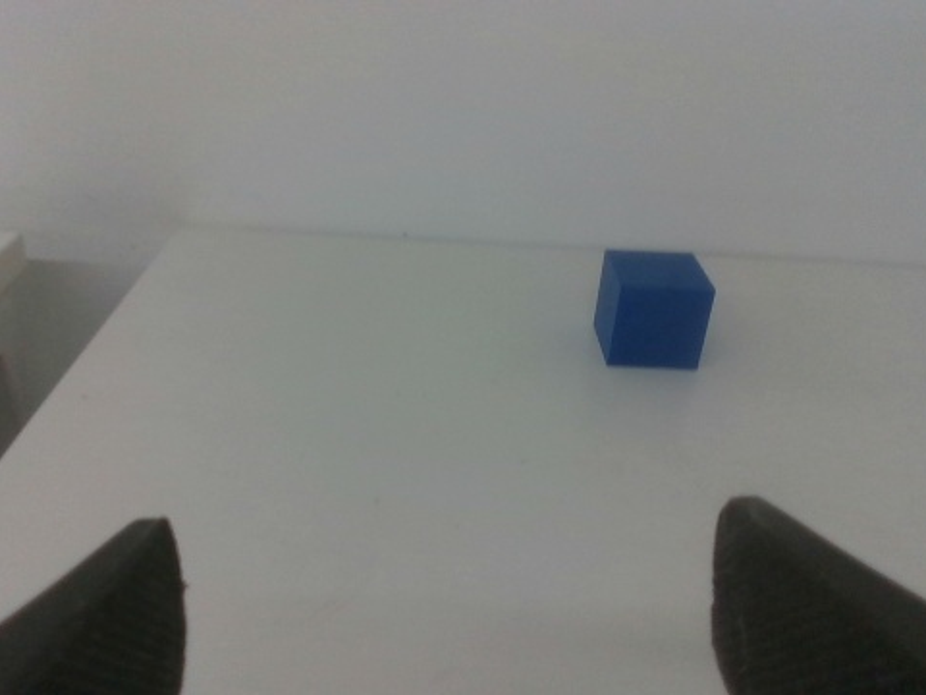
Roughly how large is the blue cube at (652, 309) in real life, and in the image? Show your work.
Physical span ~ 6.1 cm
Endpoints: (597, 307), (709, 312)
Span in the image = sqrt((709 - 597)**2 + (312 - 307)**2) = 112 px
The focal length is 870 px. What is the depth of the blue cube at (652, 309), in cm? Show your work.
Depth = focal length * physical span / span in the image = 870 * 6.1 / 112 = 47.4 cm
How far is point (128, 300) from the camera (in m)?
0.552
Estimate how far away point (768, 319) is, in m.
0.547
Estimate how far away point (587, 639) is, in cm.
32.1
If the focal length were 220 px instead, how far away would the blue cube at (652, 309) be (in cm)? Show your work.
Depth = focal length * physical span / span in the image = 220 * 6.1 / 112 = 12.0 cm
